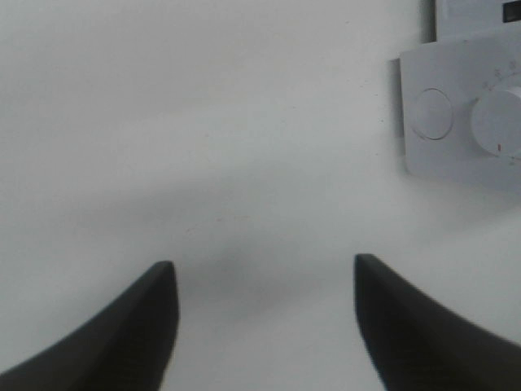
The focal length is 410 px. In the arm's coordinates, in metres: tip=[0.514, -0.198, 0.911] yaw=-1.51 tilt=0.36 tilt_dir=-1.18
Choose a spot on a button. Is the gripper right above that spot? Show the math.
Button: at (430, 114)
Spot straight below the gripper: (174, 173)
Error right in the image ≈ 0.167 m
Error up in the image ≈ 0.037 m
Image right, in the arm's axes = (cos(yaw), sin(yaw)) = (cos(-1.51), sin(-1.51)) = (0.061, -0.998)
Image up, in the arm's axes = (-sin(yaw), cos(yaw)) = (0.998, 0.061)
Move = error right · image right + error up · image up = 0.167 · (0.061, -0.998) + 0.037 · (0.998, 0.061) = (0.047, -0.164) m
Target = tip + move = (0.514, -0.198) + (0.047, -0.164) = (0.561, -0.362) m
Distance to move = √(0.047² + (-0.164)²) = 0.171 m
Lined up (within 0.02 m)? 0.171 ≥ 0.02, so no
